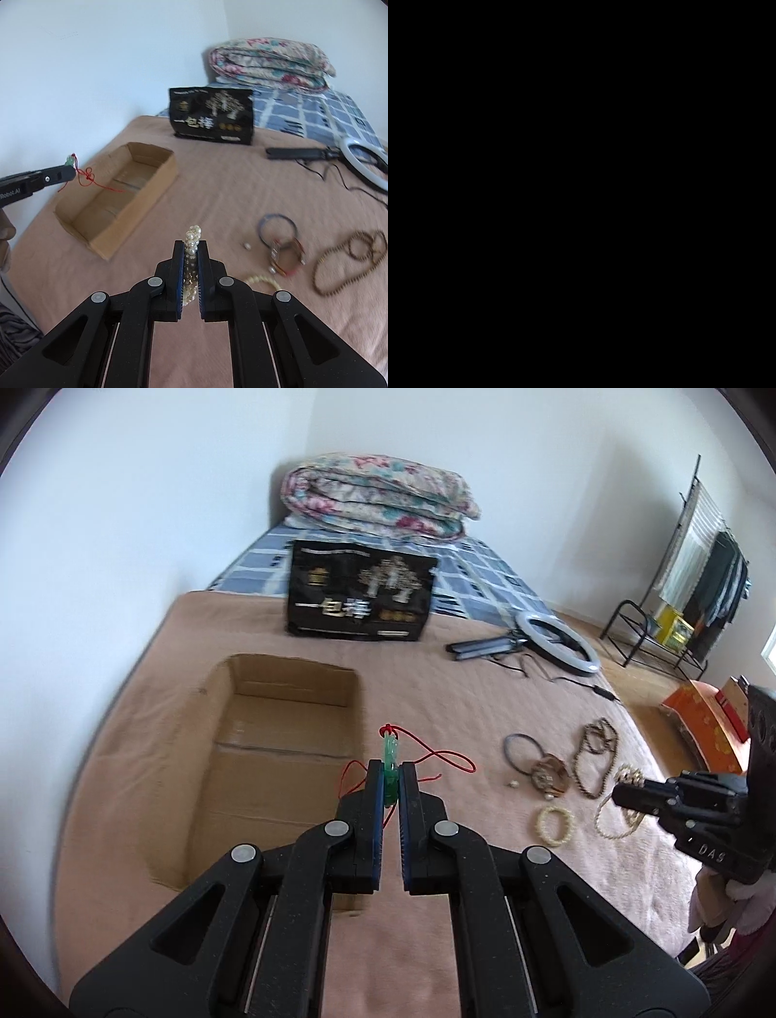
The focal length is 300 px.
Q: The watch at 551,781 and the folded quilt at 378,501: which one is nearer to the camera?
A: The watch
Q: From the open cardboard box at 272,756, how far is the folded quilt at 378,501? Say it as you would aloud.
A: One hundred centimetres
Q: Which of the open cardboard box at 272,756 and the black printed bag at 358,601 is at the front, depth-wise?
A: The open cardboard box
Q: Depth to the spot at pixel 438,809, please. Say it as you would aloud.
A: Nine centimetres
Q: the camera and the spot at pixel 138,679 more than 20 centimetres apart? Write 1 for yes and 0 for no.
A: 1
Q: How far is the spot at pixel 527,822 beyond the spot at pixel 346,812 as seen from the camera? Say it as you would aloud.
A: Twenty-two centimetres
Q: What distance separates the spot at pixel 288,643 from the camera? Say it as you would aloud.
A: Forty-five centimetres
